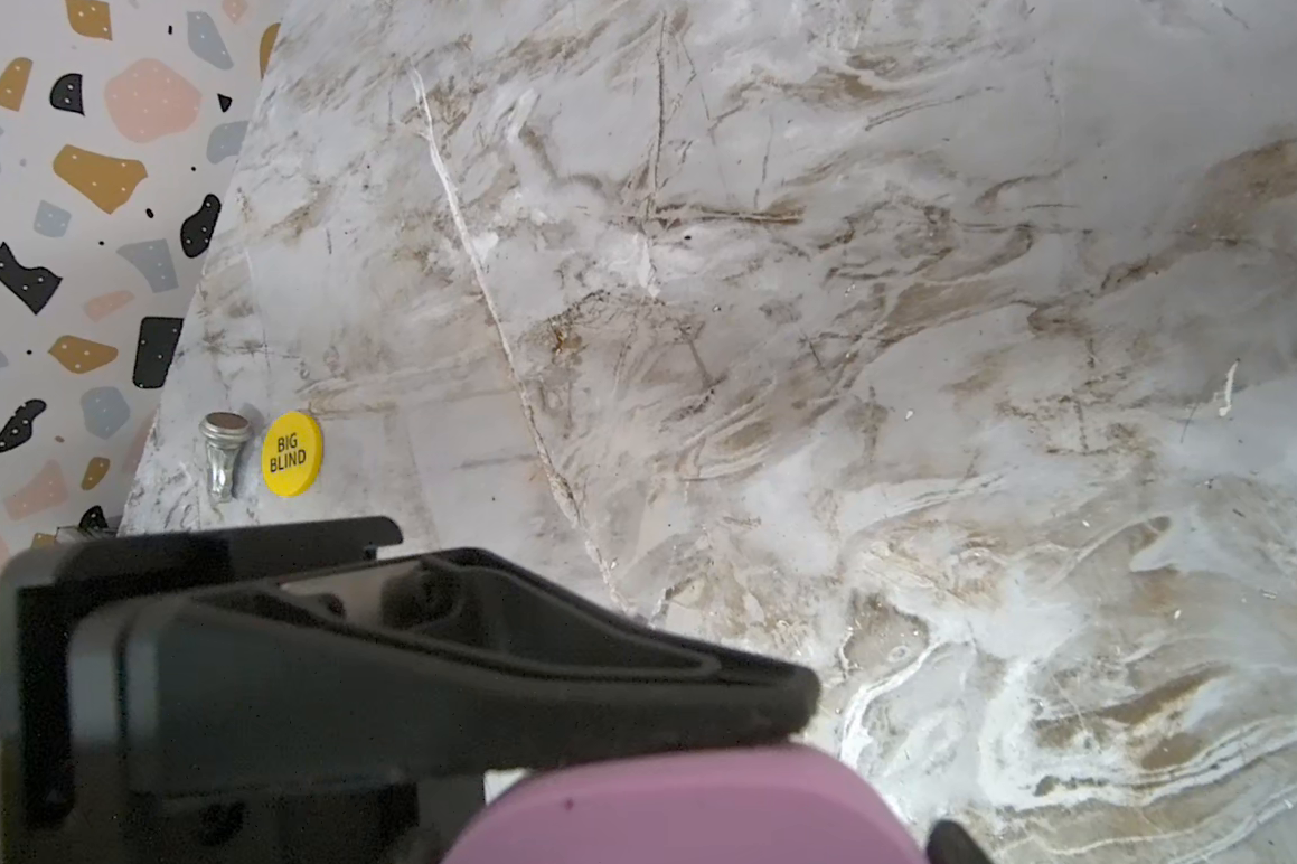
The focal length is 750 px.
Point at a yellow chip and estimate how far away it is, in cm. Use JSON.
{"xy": [292, 449], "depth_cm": 47.5}
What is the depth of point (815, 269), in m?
0.342
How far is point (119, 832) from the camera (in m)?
0.090
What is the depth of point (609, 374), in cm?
38.4
